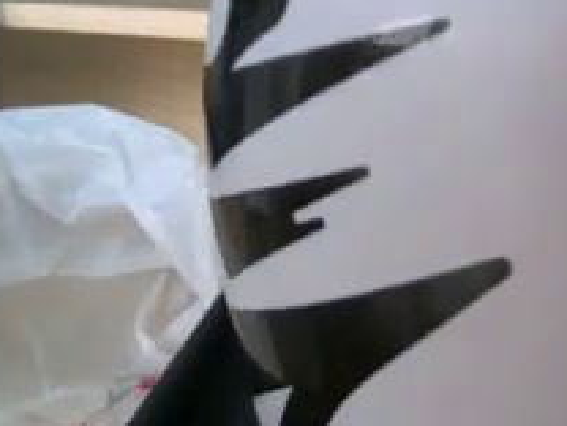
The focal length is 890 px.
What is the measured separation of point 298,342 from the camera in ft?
0.237

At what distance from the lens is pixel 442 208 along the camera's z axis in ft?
0.201

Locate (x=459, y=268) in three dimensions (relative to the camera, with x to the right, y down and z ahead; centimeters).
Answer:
(1.2, 0.4, 6.2)

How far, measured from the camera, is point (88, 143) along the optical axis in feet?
1.644

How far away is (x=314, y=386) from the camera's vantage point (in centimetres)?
7.2

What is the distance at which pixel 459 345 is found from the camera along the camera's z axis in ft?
0.208

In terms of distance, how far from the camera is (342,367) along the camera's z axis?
7.0 cm

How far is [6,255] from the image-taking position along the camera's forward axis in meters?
0.542

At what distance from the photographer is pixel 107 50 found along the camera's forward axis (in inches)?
30.76

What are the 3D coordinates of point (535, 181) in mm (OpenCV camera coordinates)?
(17, -2, 58)

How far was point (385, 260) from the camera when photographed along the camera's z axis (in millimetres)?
65
